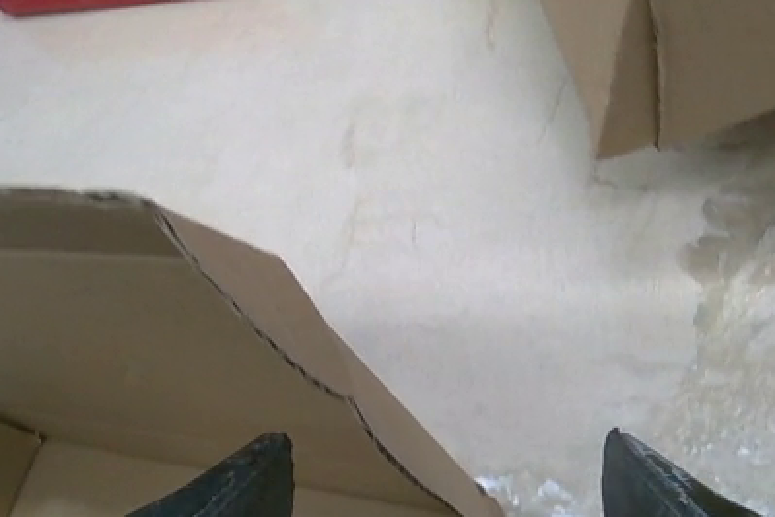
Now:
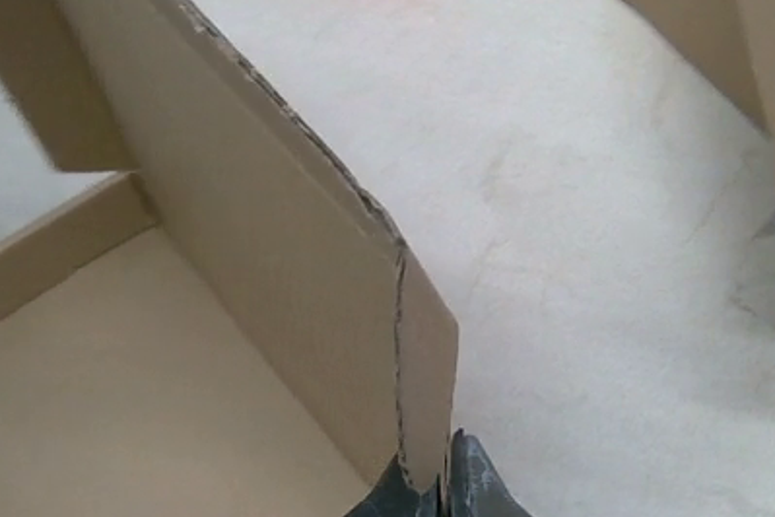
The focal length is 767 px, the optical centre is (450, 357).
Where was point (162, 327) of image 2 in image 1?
hidden
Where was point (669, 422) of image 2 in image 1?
[551, 310]
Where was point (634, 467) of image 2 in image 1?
[525, 361]
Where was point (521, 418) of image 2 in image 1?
[412, 349]
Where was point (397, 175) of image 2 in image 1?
[266, 171]
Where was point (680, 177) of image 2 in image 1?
[522, 86]
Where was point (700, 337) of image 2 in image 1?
[566, 223]
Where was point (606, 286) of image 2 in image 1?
[470, 205]
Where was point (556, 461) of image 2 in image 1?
[451, 378]
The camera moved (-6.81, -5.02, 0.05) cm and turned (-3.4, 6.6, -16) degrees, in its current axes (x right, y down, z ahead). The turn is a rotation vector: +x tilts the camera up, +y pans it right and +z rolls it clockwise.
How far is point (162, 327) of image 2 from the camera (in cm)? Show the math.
Match in image 1: hidden, so can't triangulate
Estimated depth ~ 29.8 cm
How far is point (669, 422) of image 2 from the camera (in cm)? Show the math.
Match in image 1: (551, 310)
Lens distortion: small
Without the rotation = (551, 310) rotated by (3.4, -6.6, 16) degrees = (479, 283)
Shift in x = 479 - 669 = -190 px
Pixels from centre = 479 - 450 = 29 px
Depth = (focal length * move right - pixels from centre * move ahead) / shift = (767 * (-6.81) - 29 * 0.05) / (-190) = (-5223.27 - 1.45) / (-190) = -5224.72 / (-190) = 27.5 cm
